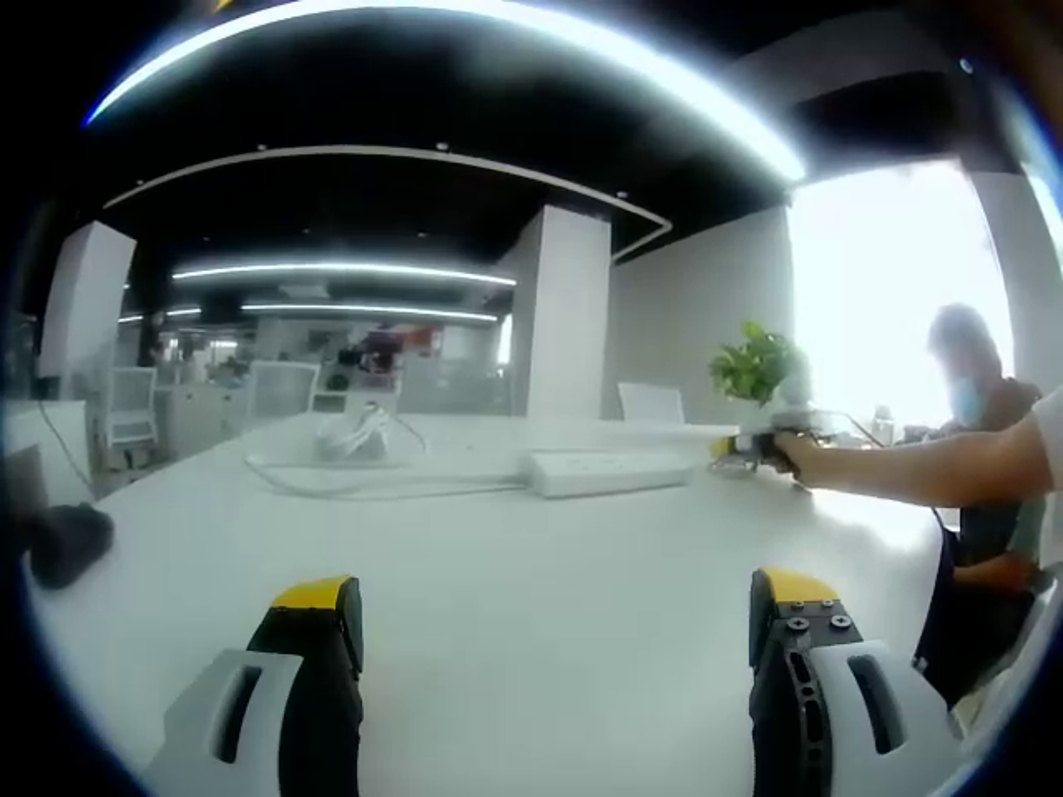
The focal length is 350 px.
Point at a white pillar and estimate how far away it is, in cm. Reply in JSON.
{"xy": [558, 264], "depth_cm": 276.7}
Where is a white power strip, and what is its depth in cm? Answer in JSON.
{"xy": [562, 474], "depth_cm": 35.4}
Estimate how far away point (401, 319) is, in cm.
390.1
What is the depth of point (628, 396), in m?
1.600
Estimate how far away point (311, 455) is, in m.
0.402
